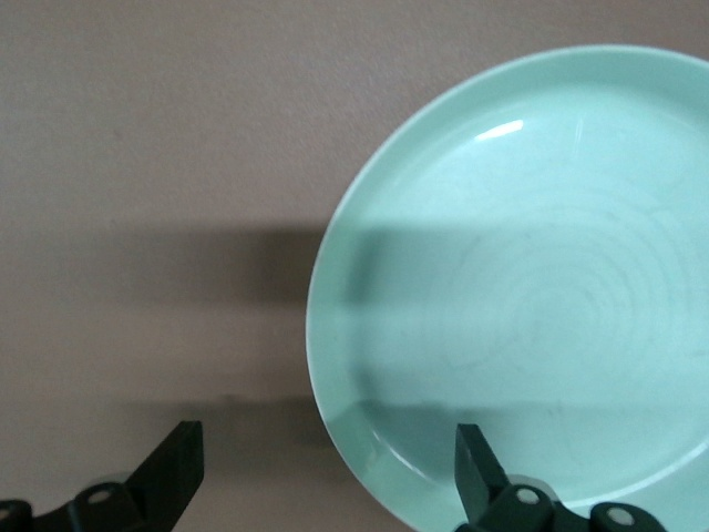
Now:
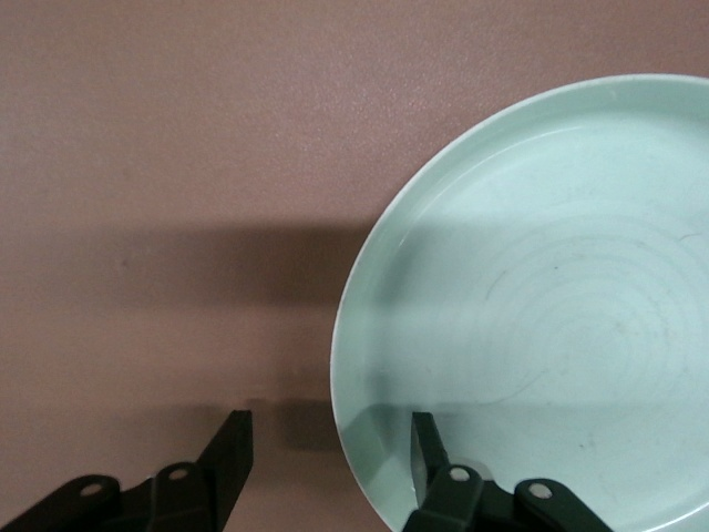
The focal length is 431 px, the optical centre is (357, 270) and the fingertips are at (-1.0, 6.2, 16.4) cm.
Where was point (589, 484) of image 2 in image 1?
[557, 451]
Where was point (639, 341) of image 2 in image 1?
[607, 311]
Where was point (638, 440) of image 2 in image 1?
[605, 407]
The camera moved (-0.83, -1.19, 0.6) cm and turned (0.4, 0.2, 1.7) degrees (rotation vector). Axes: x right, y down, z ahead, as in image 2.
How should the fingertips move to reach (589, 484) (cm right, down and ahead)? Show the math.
Same point in image 1: (557, 451)
Lens distortion: small
Without the rotation = (557, 451) rotated by (-0.4, -0.2, -1.7) degrees = (561, 448)
Shift in y = 448 - 484 = -36 px
Pixels from centre = 448 - 270 = 178 px
Depth = (focal length * move down - pixels from centre * move ahead) / shift = (431 * (-1.19) - 178 * 0.6) / (-36) = (-512.89 - 106.8) / (-36) = -619.69 / (-36) = 17.2 cm
Right of the camera: about 9.4 cm
Down from the camera: about 8.7 cm
From the fingertips = (right, down, depth) - fingertips = (9.4, 8.7, 17.2) - (-1.0, 6.2, 16.4) = (10.4, 2.5, 0.8) cm
Between the fingers? no
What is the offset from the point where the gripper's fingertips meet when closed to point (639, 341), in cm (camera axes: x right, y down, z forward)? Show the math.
Same point in image 1: (607, 311)
Lens distortion: small
Without the rotation = (607, 311) rotated by (-0.4, -0.2, -1.7) degrees = (606, 307)
Shift in y = 307 - 341 = -34 px
Pixels from centre = 307 - 270 = 37 px
Depth = (focal length * move down - pixels from centre * move ahead) / shift = (431 * (-1.19) - 37 * 0.6) / (-34) = (-512.89 - 22.2) / (-34) = -535.09 / (-34) = 15.7 cm
Right of the camera = (x - centre x) * depth / focal length = (639 - 357) * 15.7 / 431 = 10.3 cm
Down from the camera = (y - centre y) * depth / focal length = (341 - 270) * 15.7 / 431 = 2.6 cm
From the fingertips = (right, down, depth) - fingertips = (10.3, 2.6, 15.7) - (-1.0, 6.2, 16.4) = (11.3, -3.6, -0.7) cm
Between the fingers? no
